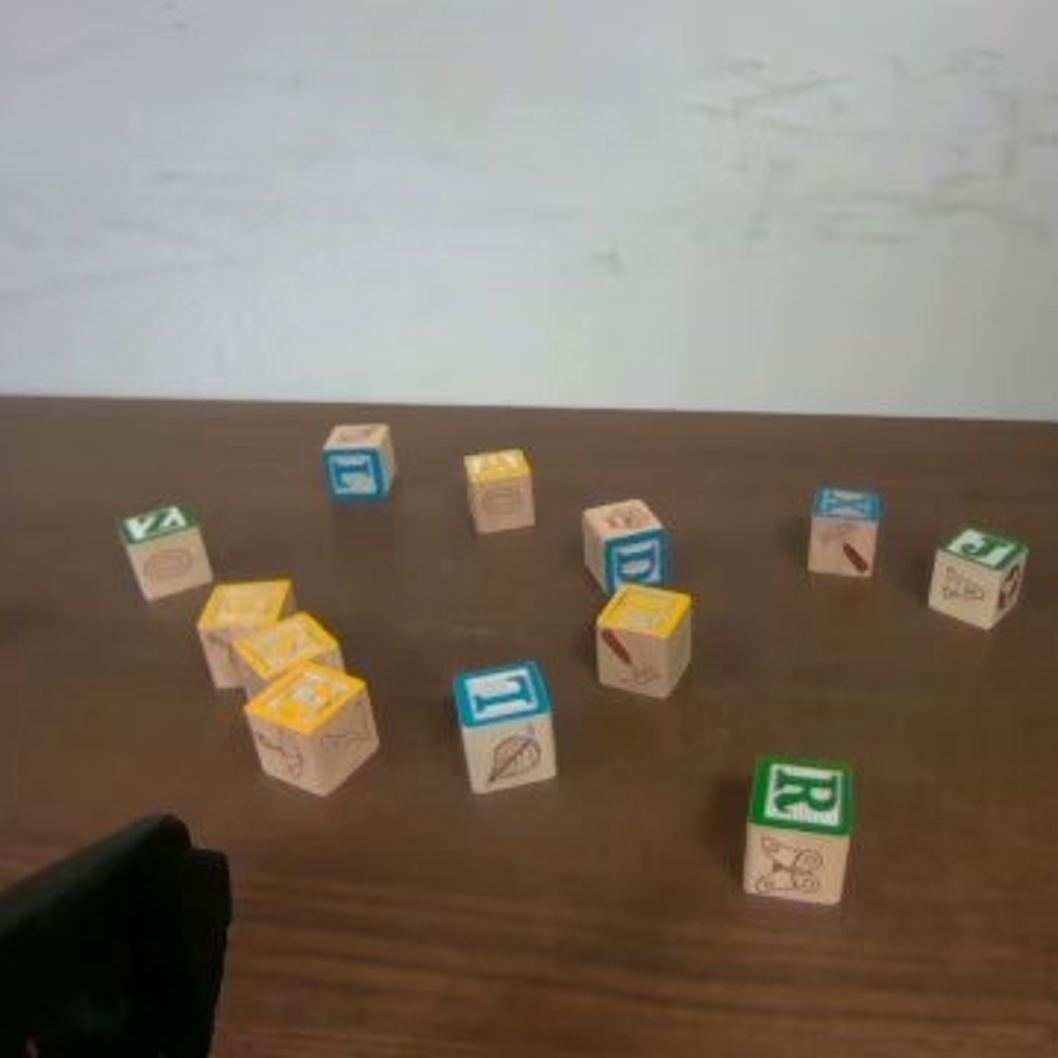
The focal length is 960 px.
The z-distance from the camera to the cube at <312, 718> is 330 millimeters.
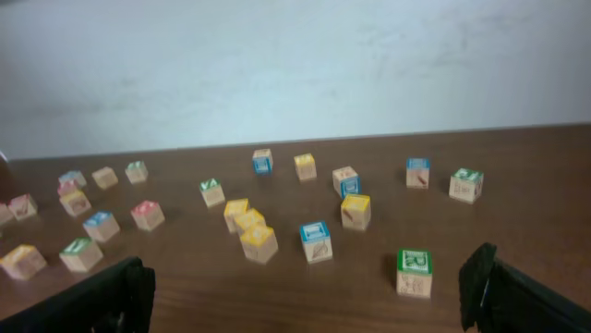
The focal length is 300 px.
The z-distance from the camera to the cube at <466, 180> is 394 millimeters.
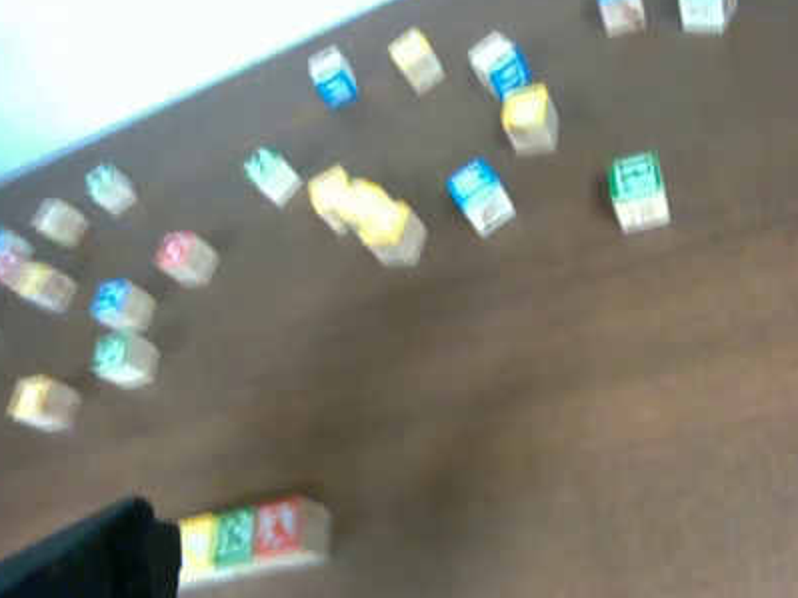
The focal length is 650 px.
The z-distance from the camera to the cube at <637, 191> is 387 millimeters.
